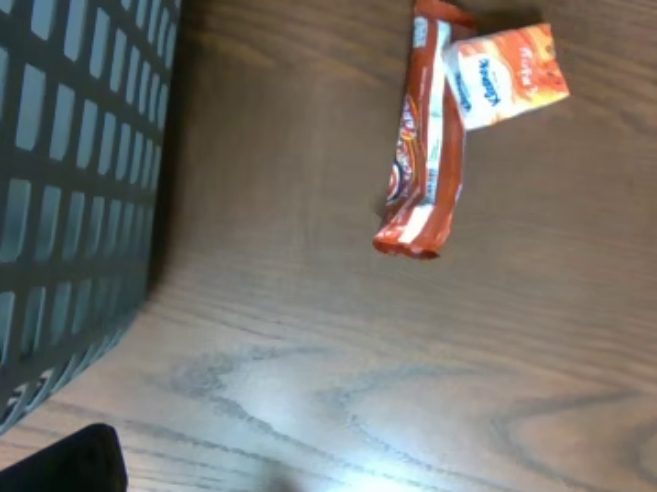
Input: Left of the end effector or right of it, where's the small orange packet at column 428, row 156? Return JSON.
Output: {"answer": "right"}
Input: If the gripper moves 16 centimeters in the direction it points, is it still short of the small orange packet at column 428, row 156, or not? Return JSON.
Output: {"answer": true}
